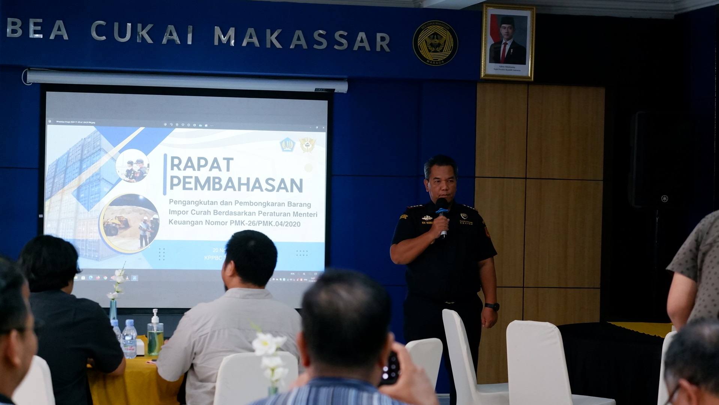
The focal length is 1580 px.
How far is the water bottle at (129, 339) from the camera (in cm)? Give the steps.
Endpoints: (129, 319), (128, 358)
Actual span ≈ 17.0 cm
Apparent span = √((129 − 128)² + (358 − 319)²) = 39 px
Depth = focal length × actual span / apparent span = 1580 × 17.0 / 39 = 688.7 cm
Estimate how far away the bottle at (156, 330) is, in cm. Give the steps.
Endpoints: (154, 308), (155, 358)
Actual span ≈ 21.8 cm
Apparent span = √((155 − 154)² + (358 − 308)²) = 50 px
Depth = focal length × actual span / apparent span = 1580 × 21.8 / 50 = 688.9 cm
